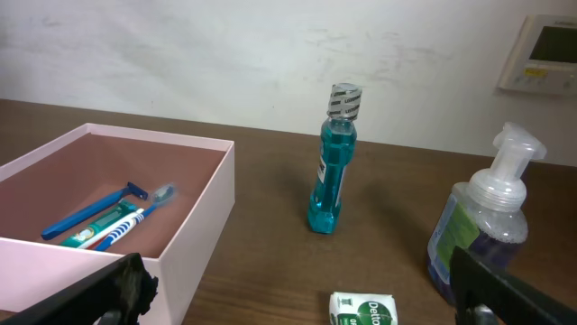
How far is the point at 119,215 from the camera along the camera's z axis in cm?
34.2

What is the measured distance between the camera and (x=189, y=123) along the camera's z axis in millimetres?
631

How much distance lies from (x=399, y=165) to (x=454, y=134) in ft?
0.53

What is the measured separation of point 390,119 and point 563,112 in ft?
1.04

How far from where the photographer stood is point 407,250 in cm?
34.9

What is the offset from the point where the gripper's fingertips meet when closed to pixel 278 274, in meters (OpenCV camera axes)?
(-0.008, 0.082, 0.207)

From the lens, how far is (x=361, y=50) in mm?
541

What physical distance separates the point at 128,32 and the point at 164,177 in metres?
0.36

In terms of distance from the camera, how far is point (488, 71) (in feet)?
1.75

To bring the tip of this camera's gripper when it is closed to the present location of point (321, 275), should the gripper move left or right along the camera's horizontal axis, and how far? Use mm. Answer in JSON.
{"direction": "right", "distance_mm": 37}

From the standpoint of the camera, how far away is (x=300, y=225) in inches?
14.68

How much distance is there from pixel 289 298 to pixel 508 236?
0.20 meters

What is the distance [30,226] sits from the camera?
1.004 ft

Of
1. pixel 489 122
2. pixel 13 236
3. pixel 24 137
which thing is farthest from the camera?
pixel 489 122

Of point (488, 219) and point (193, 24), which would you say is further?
point (193, 24)

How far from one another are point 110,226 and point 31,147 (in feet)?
0.98

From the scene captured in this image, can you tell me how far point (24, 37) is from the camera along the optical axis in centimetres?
59.4

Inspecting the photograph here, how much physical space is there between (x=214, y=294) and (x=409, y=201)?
1.020 feet

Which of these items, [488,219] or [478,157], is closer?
[488,219]

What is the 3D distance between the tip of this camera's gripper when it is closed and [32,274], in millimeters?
225

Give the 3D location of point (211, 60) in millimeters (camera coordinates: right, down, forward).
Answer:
(-147, -199, 578)

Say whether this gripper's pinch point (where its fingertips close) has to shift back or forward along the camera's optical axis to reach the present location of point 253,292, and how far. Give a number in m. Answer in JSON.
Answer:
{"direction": "forward", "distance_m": 0.186}

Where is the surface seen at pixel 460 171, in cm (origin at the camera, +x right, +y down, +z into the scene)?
(32.3, 2.0, 53.8)

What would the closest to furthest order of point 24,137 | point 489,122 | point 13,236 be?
1. point 13,236
2. point 24,137
3. point 489,122

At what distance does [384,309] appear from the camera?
24.0 cm

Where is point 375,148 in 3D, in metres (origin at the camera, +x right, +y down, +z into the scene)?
(0.183, -0.026, 0.599)

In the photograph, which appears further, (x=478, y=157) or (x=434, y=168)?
(x=478, y=157)
